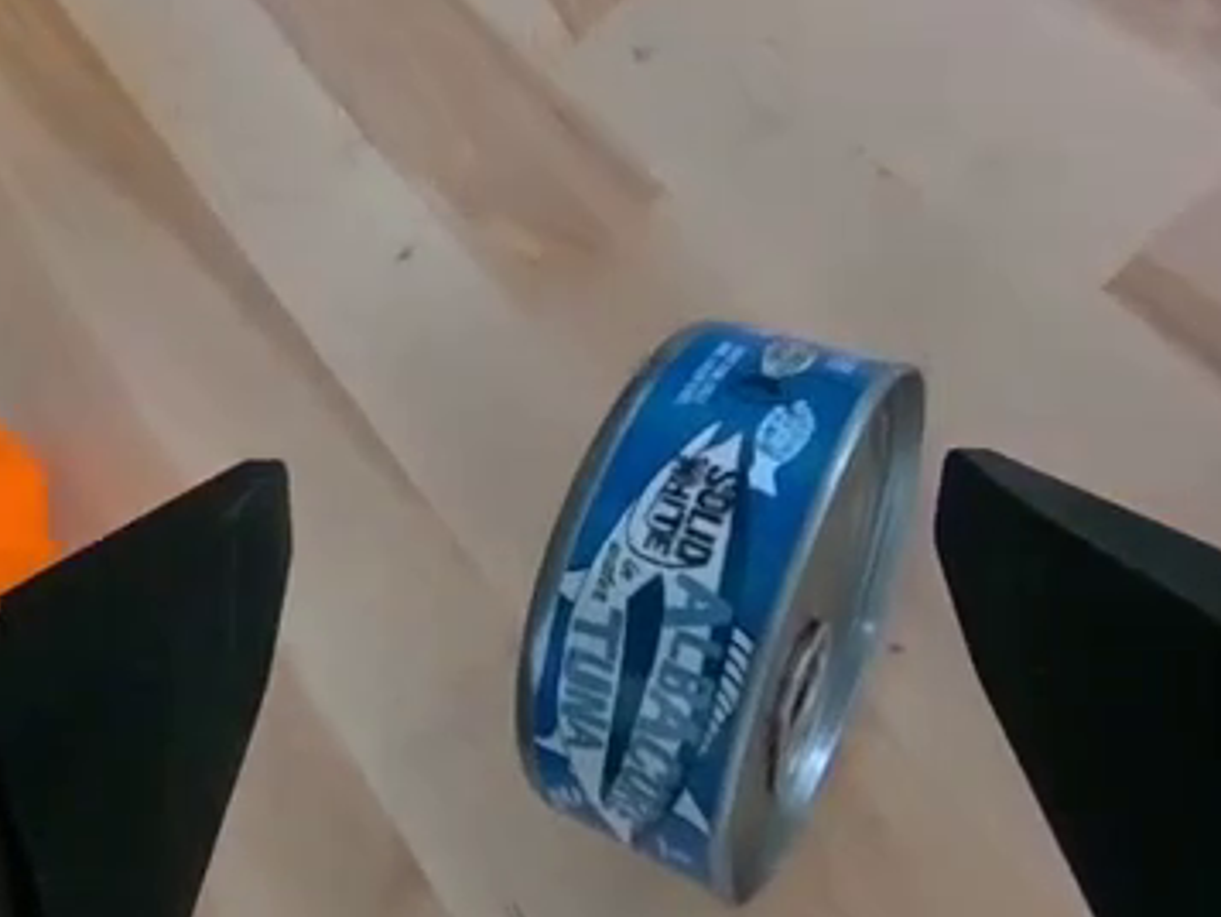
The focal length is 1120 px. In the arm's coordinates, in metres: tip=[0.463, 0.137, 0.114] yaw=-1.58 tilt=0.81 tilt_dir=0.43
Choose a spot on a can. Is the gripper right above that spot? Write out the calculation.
Can: pixel (713, 590)
Going straight down, the gripper lands at: (732, 561)
Offset right in the picture ≈ -0.002 m
Offset up in the picture ≈ -0.004 m
Picture right, in the arm's axes = (cos(yaw), sin(yaw)) = (cos(-1.58), sin(-1.58)) = (-0.009, -1.000)
Picture up, in the arm's axes = (-sin(yaw), cos(yaw)) = (1.000, -0.009)
Move = offset right · picture right + offset up · picture up = -0.002 · (-0.009, -1.000) + (-0.004) · (1.000, -0.009) = (-0.004, 0.002) m
Target = tip + move = (0.463, 0.137) + (-0.004, 0.002) = (0.459, 0.139) m
Length of the move = √((-0.004)² + 0.002²) = 0.004 m
Lined up (within 0.02 m)? 0.004 < 0.02, so yes
